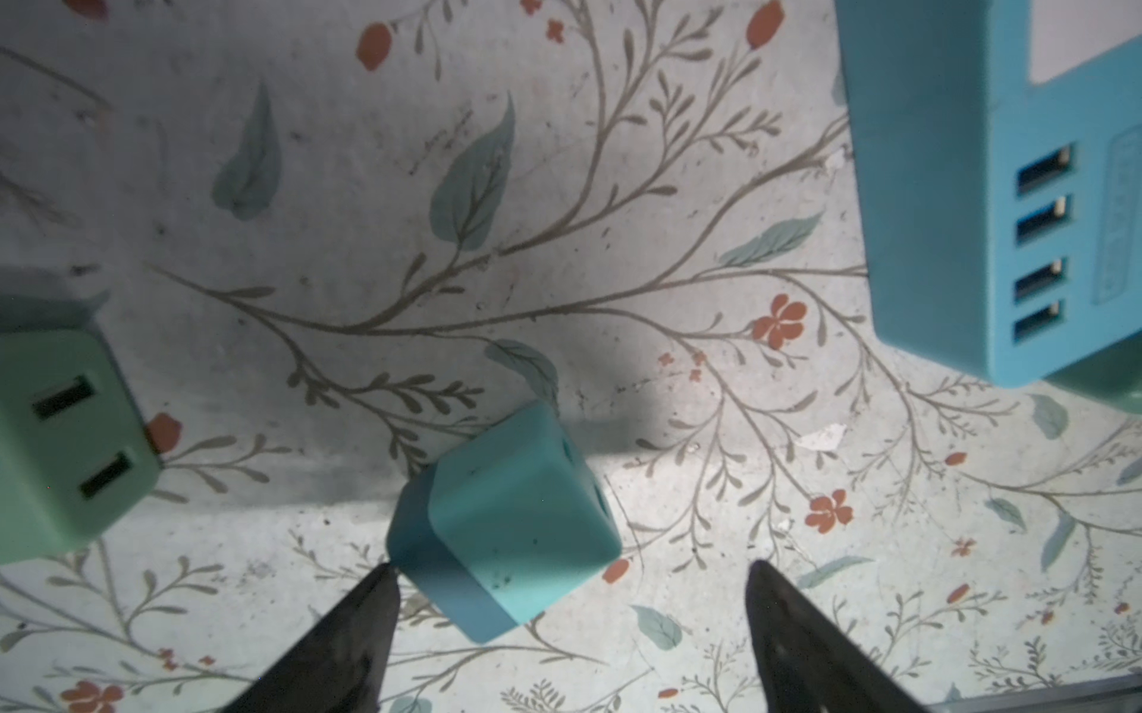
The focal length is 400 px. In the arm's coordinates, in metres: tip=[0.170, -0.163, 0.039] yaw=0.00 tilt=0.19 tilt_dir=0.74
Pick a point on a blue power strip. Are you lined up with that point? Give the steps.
Blue power strip: pixel (1001, 164)
Where the gripper would land: (566, 575)
Gap right in the picture ≈ 0.083 m
Gap up in the picture ≈ 0.086 m
Picture right, in the arm's axes = (cos(yaw), sin(yaw)) = (cos(0.00), sin(0.00)) = (1.000, 0.000)
Picture up, in the arm's axes = (-sin(yaw), cos(yaw)) = (0.000, 1.000)
Move = gap right × picture right + gap up × picture up = 0.083 × (1.000, 0.000) + 0.086 × (0.000, 1.000) = (0.083, 0.086) m
New position = tip + move = (0.170, -0.163) + (0.083, 0.086) = (0.253, -0.077) m
Distance to move = √(0.083² + 0.086²) = 0.120 m
Lined up (within 0.02 m)? 0.120 ≥ 0.02, so no
